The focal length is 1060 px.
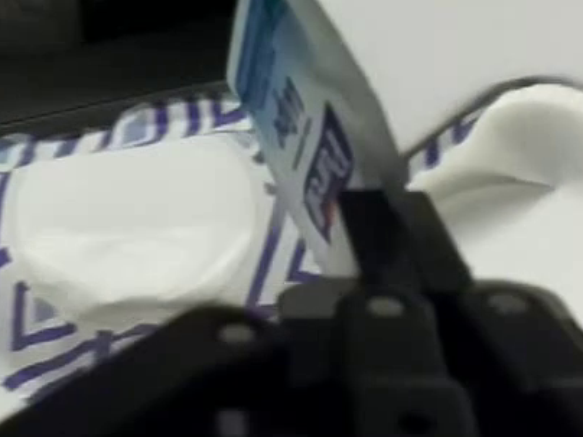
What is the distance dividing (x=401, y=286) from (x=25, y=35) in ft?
1.581

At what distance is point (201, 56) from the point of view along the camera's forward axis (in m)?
0.425

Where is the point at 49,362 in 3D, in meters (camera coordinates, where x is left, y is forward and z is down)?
(0.095, 0.410, 0.056)

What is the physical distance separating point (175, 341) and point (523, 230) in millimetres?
322

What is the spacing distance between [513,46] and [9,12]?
290 millimetres

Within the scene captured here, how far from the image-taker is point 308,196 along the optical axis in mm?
190

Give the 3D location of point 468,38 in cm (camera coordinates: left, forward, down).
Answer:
(-6.9, 42.1, -7.1)

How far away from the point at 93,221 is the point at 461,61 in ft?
0.524

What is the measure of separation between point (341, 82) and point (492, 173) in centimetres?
27.1

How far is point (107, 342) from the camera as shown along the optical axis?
1.379 feet

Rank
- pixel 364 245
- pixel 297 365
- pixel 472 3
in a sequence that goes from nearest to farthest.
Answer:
pixel 297 365
pixel 364 245
pixel 472 3

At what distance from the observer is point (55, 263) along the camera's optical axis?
42.6 centimetres

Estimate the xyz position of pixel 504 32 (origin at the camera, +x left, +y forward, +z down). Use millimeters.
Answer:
(-83, 422, -74)

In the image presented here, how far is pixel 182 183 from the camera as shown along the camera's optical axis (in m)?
0.418

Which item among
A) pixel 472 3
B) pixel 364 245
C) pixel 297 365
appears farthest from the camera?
pixel 472 3

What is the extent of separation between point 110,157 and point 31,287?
0.066m

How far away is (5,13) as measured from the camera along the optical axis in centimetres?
57.6

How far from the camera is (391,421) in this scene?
0.100 metres

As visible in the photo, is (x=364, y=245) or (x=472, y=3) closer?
(x=364, y=245)

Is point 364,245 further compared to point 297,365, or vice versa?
point 364,245

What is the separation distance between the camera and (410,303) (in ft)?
0.434

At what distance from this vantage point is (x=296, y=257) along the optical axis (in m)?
0.431
